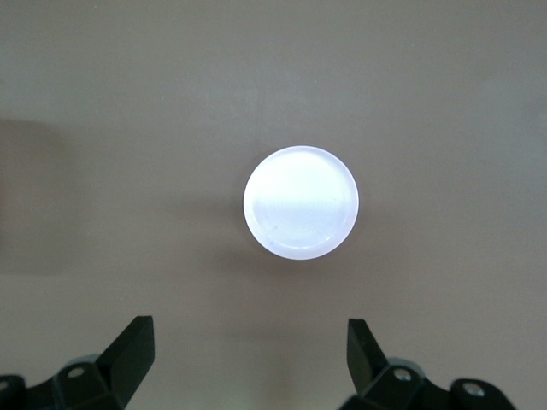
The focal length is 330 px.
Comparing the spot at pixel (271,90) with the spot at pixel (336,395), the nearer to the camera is the spot at pixel (271,90).
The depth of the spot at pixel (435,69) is 52 centimeters.
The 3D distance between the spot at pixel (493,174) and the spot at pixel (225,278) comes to 48 centimeters.
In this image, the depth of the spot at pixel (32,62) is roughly 51 centimeters.
